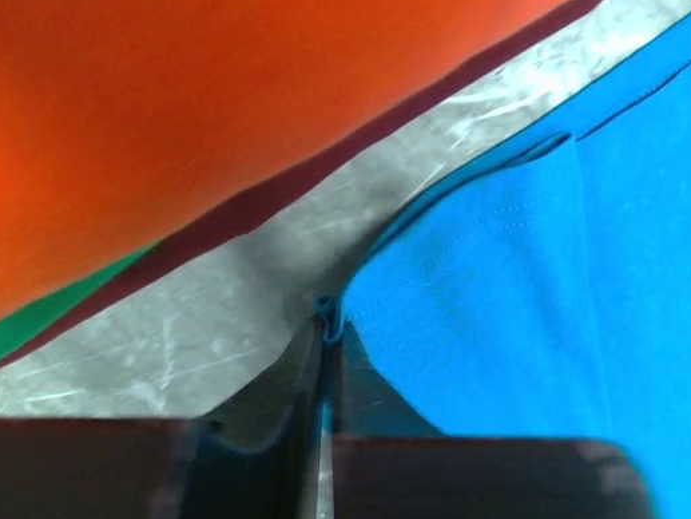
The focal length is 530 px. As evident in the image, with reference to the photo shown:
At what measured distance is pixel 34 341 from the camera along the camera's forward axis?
153 millimetres

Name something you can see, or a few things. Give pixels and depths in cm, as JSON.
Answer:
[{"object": "dark red t-shirt", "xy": [262, 199], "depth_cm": 15.5}]

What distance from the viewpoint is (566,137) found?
0.562 feet

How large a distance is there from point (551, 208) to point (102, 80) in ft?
0.453

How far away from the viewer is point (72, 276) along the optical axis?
13.9 centimetres

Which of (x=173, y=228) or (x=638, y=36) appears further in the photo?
(x=638, y=36)

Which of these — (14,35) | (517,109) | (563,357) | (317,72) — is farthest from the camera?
(563,357)

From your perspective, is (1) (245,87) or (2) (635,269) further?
(2) (635,269)

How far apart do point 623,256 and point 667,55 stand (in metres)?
0.071

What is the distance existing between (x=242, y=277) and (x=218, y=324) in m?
0.018

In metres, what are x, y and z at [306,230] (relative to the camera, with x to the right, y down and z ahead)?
(-0.012, -0.009, 0.163)

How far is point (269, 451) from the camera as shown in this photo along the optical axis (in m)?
0.063

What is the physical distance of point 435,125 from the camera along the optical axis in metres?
0.160

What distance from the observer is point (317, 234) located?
16.4cm

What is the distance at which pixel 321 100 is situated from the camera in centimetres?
14.1

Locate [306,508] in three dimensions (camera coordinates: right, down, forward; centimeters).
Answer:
(-0.8, 5.3, 11.0)

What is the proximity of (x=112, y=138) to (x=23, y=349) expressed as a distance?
0.073 m

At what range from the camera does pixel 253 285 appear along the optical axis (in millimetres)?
166
